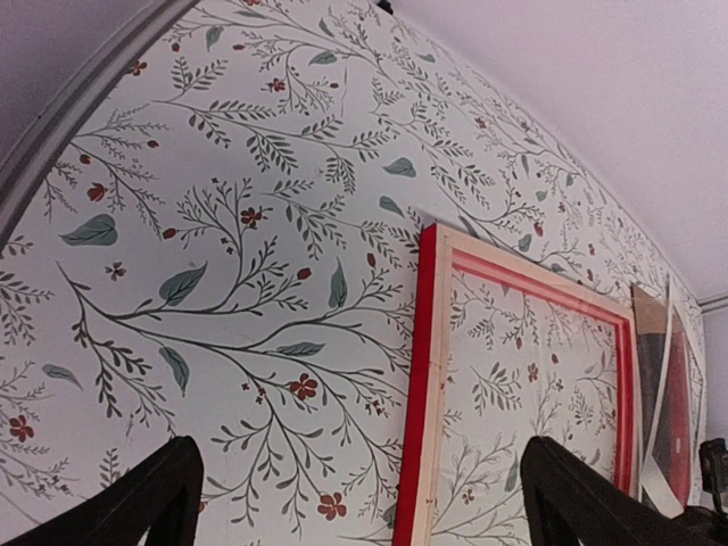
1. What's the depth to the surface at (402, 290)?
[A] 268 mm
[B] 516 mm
A
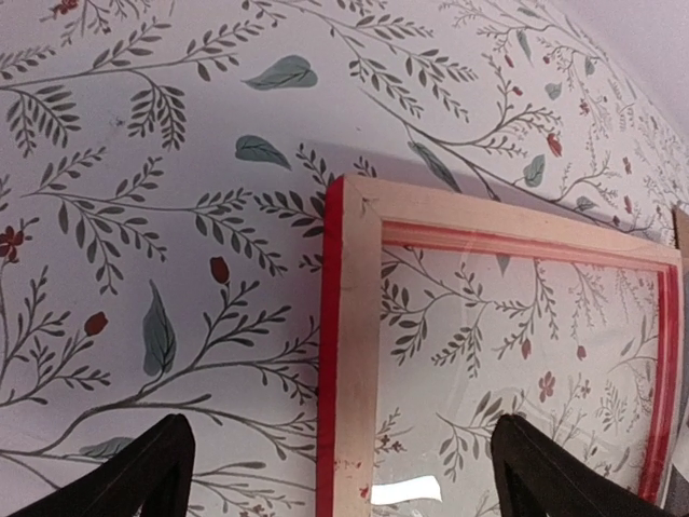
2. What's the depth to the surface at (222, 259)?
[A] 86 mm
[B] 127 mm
B
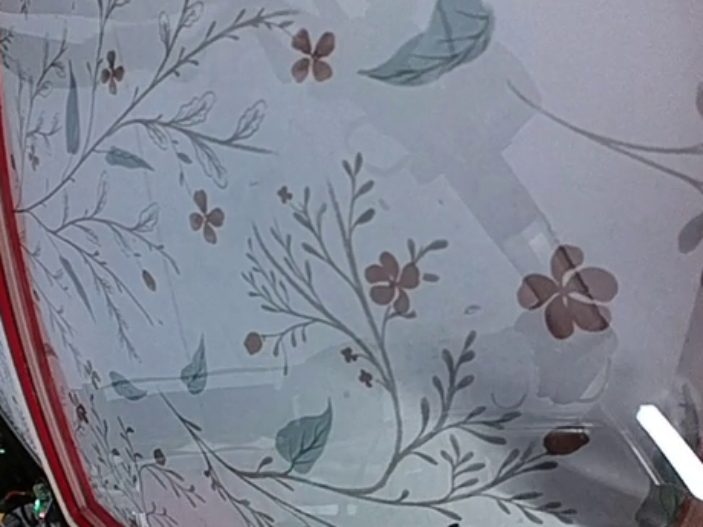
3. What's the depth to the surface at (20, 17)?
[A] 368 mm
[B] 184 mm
B
